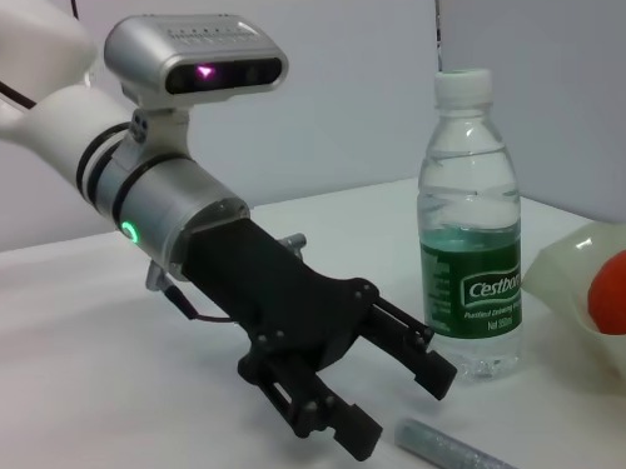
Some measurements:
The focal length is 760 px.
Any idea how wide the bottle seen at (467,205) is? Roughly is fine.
6 centimeters

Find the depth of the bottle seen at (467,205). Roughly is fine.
Its depth is about 42 centimeters.

